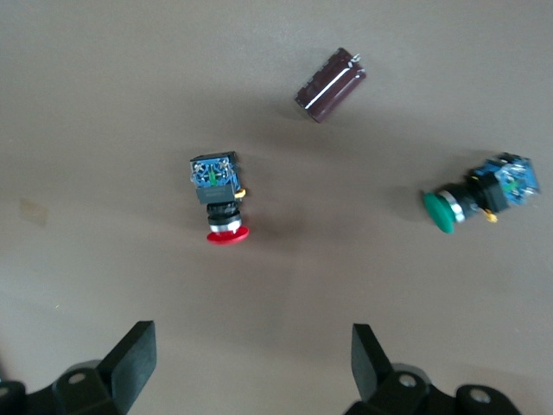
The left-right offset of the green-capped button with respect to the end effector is 17.6 centimetres to the right.
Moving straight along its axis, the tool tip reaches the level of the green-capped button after 11.3 centimetres.
